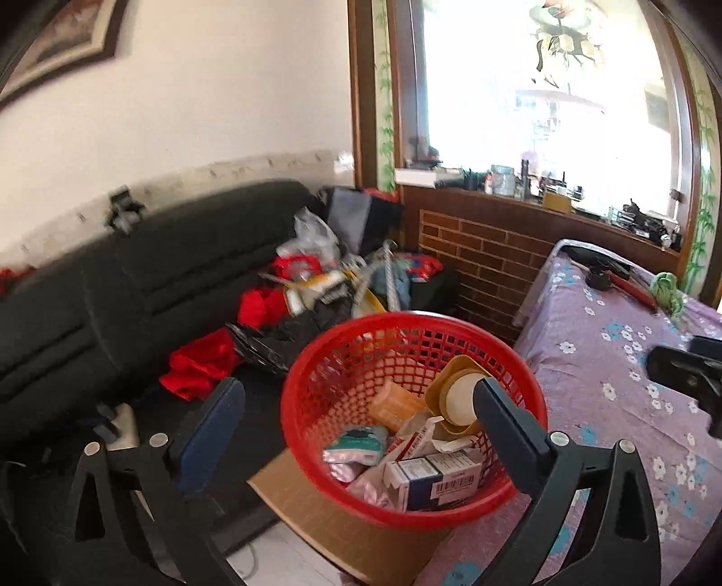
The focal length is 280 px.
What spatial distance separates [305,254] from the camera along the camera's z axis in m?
0.936

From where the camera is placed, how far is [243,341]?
0.686 meters

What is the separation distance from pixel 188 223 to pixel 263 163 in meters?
0.529

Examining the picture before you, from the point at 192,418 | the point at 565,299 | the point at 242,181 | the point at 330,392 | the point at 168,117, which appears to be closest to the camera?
the point at 192,418

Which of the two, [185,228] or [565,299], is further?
[185,228]

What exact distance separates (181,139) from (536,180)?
1.416 metres

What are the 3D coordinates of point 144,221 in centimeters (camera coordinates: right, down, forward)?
(-72.2, -26.3, 69.7)

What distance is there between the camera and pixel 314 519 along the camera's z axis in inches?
9.58

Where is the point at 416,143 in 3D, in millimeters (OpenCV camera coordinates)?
(266, -729, 1123)

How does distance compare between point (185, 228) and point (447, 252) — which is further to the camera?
point (447, 252)

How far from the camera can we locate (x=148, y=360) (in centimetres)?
64.6

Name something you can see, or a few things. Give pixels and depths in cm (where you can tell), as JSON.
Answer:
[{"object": "cardboard box", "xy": [316, 510], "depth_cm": 25.5}, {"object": "red mesh basket", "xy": [361, 343]}, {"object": "barcode", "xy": [456, 484], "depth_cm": 17.8}, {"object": "black sofa", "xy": [90, 293]}, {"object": "orange container", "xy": [397, 406], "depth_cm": 28.1}, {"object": "tan cup", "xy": [460, 397], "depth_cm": 23.5}]

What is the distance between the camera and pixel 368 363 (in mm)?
287

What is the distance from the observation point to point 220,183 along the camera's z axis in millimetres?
1010

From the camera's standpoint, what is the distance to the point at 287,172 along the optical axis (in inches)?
48.93

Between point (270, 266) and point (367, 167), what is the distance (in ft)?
2.361

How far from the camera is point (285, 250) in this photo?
3.080 feet

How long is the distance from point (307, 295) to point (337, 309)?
0.203 meters
